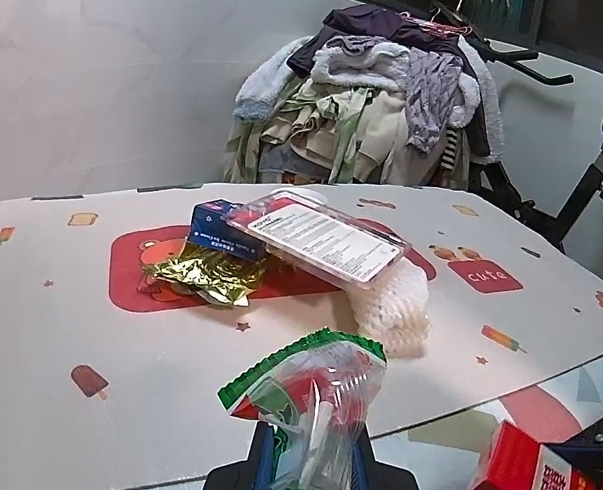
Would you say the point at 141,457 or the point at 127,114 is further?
the point at 127,114

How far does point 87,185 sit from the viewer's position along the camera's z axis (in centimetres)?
115.8

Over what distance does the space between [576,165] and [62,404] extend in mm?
1690

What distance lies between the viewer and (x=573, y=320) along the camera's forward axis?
44.9 centimetres

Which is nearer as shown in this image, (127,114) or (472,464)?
(472,464)

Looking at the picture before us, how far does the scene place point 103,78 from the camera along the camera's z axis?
105.6 cm

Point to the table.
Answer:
(42, 351)

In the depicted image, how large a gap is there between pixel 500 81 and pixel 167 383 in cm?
178.7

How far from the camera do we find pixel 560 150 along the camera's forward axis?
4.515 feet

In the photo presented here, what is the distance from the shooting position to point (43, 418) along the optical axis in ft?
0.772

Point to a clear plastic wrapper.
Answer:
(315, 418)

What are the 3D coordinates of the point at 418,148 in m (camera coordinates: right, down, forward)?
(0.289, -0.250, 0.995)

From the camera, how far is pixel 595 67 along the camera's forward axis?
1.241 metres

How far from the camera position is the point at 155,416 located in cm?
25.8

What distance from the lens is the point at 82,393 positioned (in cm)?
26.4

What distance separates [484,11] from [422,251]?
1.871 metres

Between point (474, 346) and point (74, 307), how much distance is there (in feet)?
1.294

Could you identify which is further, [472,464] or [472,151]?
[472,151]

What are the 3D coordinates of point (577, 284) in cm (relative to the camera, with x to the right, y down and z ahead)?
(43.8, 4.2, 55.4)
